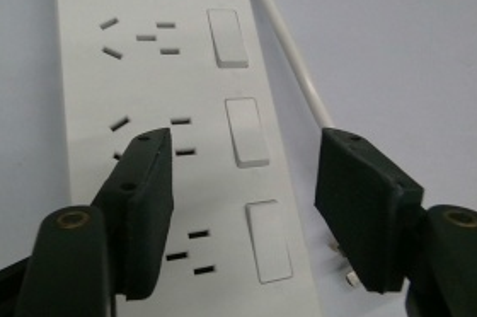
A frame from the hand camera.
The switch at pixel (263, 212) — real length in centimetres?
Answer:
3 centimetres
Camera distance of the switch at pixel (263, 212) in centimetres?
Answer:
14 centimetres
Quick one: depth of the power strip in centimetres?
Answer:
15 centimetres
